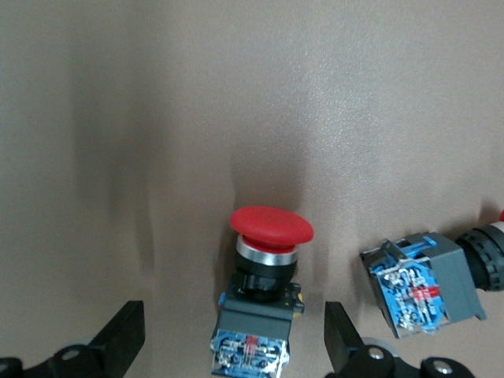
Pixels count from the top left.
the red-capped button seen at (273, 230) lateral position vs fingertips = 1.8 cm right.
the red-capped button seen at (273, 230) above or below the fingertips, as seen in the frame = Above.
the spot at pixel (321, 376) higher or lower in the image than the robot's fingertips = Lower.
